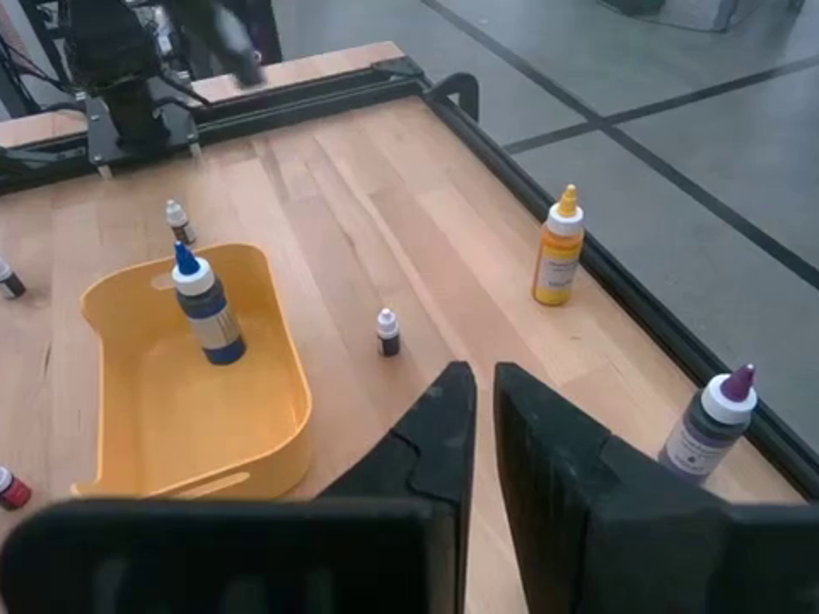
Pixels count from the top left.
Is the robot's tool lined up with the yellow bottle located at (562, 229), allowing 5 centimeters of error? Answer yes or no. no
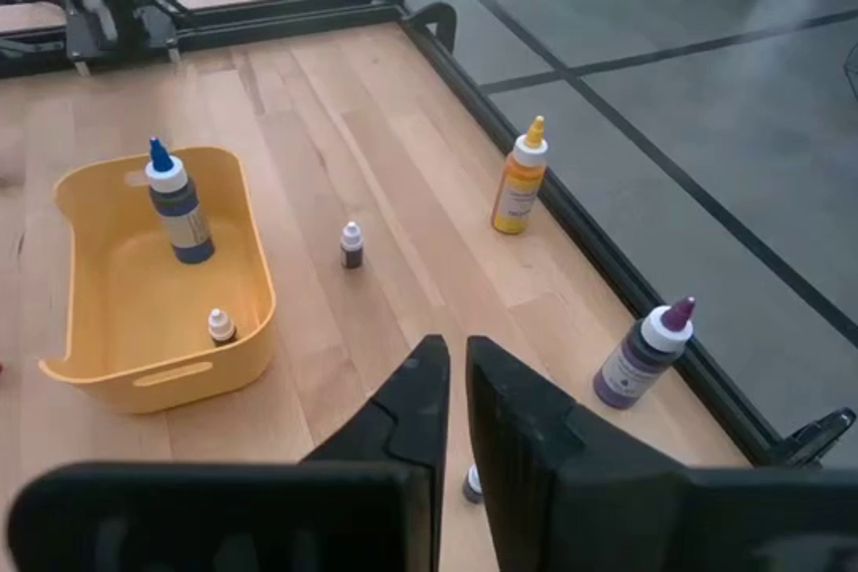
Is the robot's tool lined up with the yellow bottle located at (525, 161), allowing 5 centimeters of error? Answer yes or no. no
